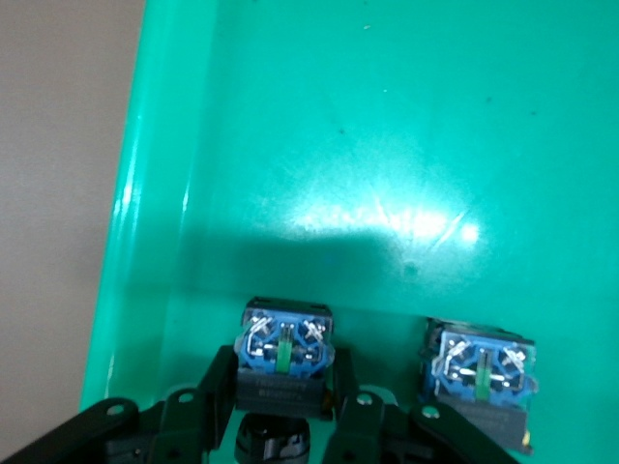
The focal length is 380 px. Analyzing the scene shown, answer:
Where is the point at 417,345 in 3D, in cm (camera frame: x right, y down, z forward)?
(4.6, 4.9, 16.2)

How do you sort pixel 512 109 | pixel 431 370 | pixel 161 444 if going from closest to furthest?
pixel 161 444 → pixel 431 370 → pixel 512 109

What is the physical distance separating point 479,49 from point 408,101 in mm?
38

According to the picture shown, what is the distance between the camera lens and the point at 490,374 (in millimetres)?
135

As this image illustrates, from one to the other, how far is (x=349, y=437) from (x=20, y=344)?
171 millimetres

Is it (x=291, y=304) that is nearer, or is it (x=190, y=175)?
(x=291, y=304)

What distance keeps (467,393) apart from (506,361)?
0.018m

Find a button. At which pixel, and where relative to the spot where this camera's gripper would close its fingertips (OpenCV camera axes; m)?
(282,357), offset (0.000, -0.015, -0.029)

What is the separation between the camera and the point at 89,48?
0.583 ft

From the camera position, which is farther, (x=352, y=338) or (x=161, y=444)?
(x=352, y=338)

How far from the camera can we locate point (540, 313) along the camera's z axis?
0.159m

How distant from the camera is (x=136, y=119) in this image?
149 millimetres

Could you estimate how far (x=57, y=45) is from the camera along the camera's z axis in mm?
179

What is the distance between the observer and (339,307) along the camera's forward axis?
0.542 ft

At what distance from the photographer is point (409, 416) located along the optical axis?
0.356 feet

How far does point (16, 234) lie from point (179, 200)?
8.4 cm

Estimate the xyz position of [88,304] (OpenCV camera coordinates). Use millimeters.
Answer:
(-105, 34, 175)

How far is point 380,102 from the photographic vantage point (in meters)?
0.166
